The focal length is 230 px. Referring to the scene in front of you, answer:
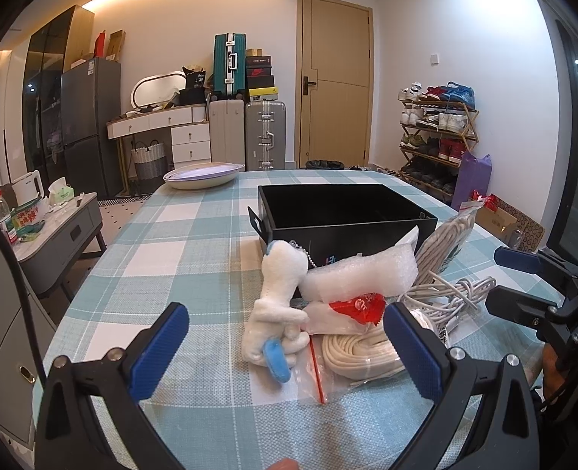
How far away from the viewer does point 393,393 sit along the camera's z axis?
12.3cm

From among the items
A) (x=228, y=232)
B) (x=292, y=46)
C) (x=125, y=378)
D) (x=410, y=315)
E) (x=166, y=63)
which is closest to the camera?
(x=125, y=378)

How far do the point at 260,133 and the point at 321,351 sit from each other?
76.21 inches

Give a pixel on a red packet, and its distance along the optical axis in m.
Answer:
(359, 306), 0.142 m

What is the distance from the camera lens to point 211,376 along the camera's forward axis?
0.445 feet

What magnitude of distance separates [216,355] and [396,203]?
26.6 cm

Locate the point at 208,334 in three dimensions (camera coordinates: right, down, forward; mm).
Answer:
(-65, 81, 170)

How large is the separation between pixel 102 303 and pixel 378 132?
285.5cm

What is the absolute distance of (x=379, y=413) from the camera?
0.362 ft

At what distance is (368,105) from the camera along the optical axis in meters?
2.329

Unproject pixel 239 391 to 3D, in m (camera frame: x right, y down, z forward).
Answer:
(-0.033, 0.105, 0.128)

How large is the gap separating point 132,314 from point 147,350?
0.494 ft

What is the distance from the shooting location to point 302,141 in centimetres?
242.2

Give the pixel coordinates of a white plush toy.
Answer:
(278, 303)

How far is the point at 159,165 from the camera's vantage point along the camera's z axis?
1.809m

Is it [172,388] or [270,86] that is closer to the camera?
[172,388]

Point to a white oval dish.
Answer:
(203, 174)

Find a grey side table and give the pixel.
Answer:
[58, 234]

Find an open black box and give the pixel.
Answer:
(341, 215)

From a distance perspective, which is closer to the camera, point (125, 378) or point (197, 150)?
point (125, 378)

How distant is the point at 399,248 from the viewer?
0.135 metres

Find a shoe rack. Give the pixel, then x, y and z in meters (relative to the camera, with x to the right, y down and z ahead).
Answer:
(435, 143), at (1.123, -0.698, 1.417)

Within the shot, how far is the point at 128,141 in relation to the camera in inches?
69.87
